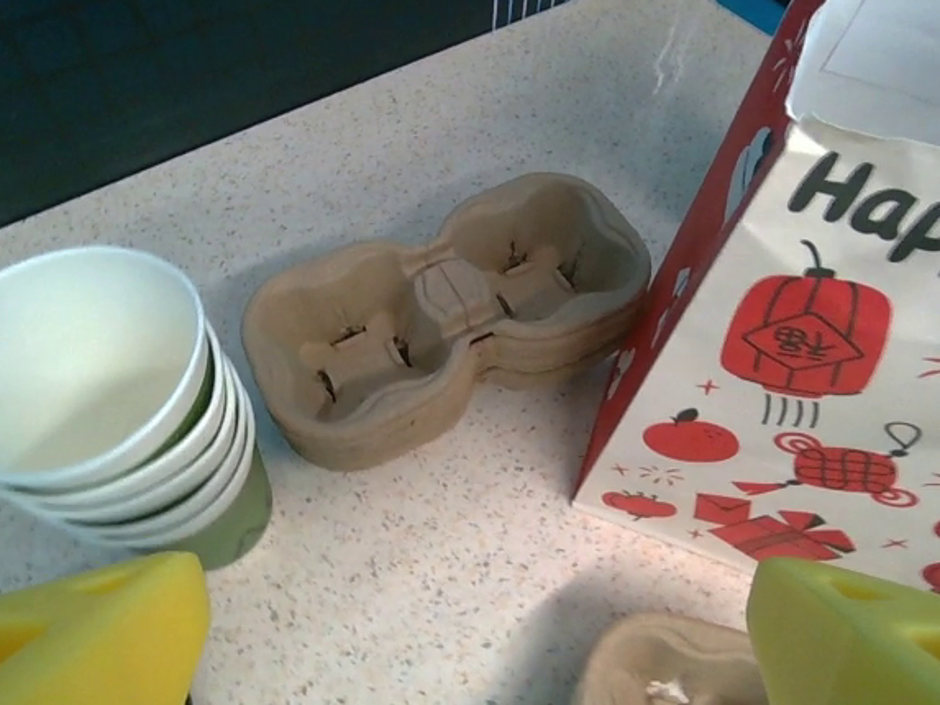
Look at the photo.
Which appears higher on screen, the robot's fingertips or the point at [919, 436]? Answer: the point at [919, 436]
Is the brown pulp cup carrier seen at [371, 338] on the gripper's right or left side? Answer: left
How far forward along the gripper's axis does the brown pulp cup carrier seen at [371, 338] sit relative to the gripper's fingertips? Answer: 255 millimeters
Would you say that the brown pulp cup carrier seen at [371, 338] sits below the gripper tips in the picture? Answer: no
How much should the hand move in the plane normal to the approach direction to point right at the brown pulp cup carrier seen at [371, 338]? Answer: left: 60 millimeters; down: 83 millimeters
